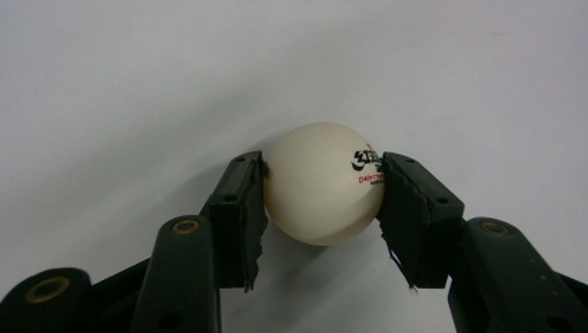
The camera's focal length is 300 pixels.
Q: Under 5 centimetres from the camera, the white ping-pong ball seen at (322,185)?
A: no
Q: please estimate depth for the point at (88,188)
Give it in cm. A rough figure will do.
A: 12 centimetres
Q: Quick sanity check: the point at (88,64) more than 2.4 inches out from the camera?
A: yes
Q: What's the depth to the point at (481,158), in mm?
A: 131 millimetres
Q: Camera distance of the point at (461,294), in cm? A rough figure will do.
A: 6 centimetres
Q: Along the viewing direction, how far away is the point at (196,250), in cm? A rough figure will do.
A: 6 centimetres
